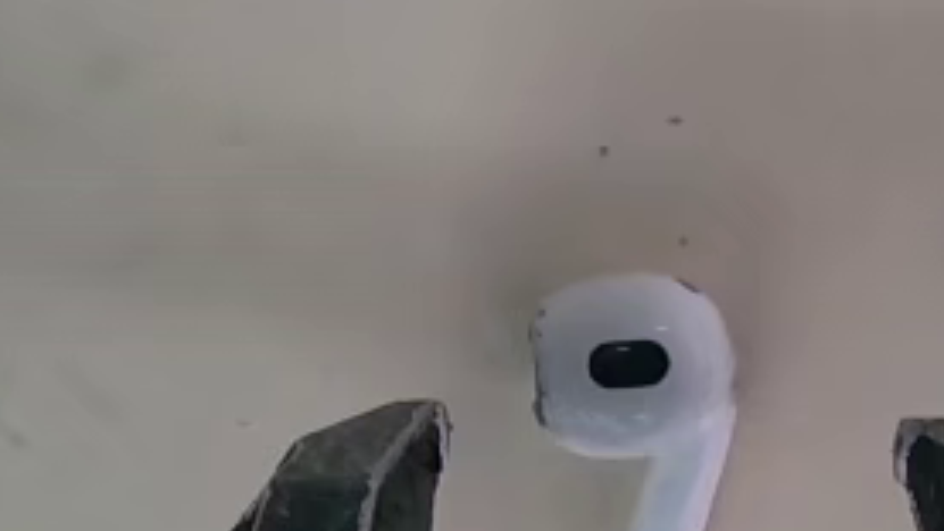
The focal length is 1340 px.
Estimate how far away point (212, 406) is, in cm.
11.2
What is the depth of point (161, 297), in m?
0.109
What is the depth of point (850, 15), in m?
0.104
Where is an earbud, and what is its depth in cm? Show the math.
Position in the image: (632, 345)
Opposite edges: (562, 444), (732, 435)
Size in pixels = sqrt((732 - 562)**2 + (444 - 435)**2) = 170 px
Real size ~ 1.4 cm
Distance = focal length * real size / size in pixels = 1340 * 1.4 / 170 = 11.0 cm
